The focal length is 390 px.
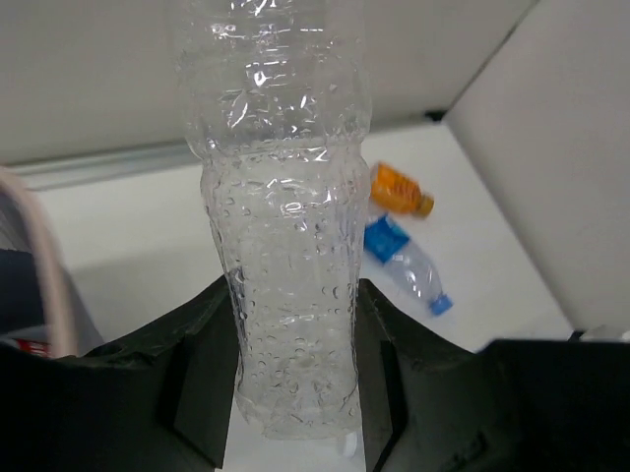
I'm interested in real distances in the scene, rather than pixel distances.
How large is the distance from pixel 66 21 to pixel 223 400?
0.450m

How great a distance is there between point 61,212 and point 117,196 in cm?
7.3

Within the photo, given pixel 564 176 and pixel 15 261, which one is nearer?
pixel 15 261

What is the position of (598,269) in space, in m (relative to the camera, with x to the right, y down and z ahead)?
(0.463, 0.049, 0.623)

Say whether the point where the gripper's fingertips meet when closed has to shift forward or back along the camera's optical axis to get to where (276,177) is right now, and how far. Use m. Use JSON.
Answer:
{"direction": "back", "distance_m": 0.026}

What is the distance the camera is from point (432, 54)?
66.0 centimetres

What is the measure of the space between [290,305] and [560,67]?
0.693m

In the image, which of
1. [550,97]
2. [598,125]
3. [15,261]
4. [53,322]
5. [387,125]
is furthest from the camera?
[387,125]

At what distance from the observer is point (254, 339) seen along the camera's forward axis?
0.125m

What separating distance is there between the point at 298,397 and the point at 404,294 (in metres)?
0.507

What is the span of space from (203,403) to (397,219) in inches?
24.10

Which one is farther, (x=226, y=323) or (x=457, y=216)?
(x=457, y=216)

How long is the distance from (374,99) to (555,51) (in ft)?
0.973

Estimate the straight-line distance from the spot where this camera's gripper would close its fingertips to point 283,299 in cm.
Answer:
2.5

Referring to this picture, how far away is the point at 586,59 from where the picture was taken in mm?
574

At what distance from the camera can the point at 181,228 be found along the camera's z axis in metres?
0.557

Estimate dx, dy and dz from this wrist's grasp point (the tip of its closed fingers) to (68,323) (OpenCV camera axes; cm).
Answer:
(-11.8, 2.5, 4.4)

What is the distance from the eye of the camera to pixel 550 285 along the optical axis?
27.79 inches

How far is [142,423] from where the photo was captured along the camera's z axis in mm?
61

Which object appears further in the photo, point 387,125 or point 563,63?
point 387,125

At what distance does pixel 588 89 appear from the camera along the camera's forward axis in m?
0.580

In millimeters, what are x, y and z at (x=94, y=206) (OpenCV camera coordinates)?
(-307, -46, 536)

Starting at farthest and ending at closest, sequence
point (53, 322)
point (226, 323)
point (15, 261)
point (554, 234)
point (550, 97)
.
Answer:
point (554, 234)
point (550, 97)
point (15, 261)
point (53, 322)
point (226, 323)

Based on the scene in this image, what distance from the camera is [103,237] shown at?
0.521 metres

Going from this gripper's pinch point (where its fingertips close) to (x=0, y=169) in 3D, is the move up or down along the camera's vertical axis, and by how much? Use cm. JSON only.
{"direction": "up", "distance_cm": 5.6}

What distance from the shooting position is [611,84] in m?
0.552

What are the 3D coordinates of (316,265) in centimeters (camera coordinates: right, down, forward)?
(0.0, 0.8, 12.6)
